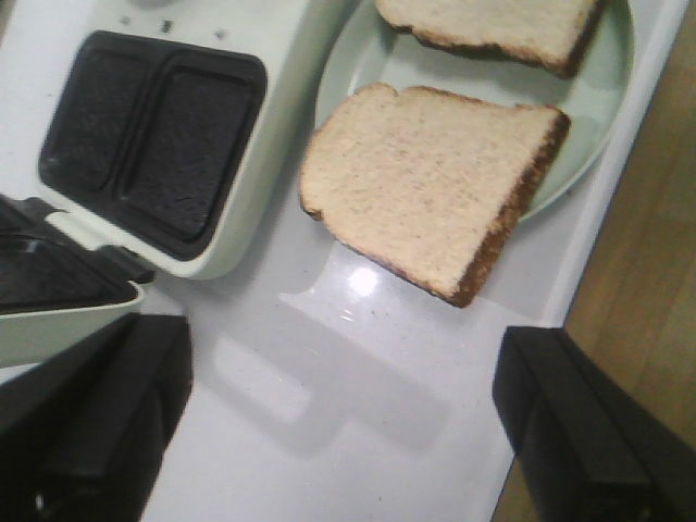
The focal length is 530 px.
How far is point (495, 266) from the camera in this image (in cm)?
28.9

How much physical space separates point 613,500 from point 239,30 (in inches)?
13.59

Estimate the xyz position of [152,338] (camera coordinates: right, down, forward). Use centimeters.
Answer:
(-3.6, 1.9, 9.7)

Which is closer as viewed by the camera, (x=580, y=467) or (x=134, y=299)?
(x=580, y=467)

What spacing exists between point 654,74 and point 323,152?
0.586ft

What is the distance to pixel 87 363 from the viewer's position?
0.08 meters

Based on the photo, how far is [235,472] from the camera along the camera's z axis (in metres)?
0.36

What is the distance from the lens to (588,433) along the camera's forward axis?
0.08 meters

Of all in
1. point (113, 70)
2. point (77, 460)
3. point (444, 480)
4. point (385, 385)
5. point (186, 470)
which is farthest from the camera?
point (113, 70)

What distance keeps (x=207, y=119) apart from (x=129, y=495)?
312 millimetres

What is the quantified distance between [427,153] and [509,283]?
82mm

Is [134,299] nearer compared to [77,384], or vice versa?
[77,384]

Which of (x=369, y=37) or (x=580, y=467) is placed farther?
(x=369, y=37)

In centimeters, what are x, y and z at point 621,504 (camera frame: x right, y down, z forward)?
(3.5, 3.4, 6.9)

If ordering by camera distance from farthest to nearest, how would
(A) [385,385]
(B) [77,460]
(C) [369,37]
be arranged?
(C) [369,37]
(A) [385,385]
(B) [77,460]

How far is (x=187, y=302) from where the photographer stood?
0.42 meters

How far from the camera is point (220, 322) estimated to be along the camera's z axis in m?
0.40

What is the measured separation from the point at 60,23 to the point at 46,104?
101mm

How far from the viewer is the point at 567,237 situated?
271mm

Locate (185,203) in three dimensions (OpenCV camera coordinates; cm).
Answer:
(-10.8, -2.2, 35.3)

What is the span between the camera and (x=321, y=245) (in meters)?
0.36

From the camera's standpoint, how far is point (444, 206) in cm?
27.2
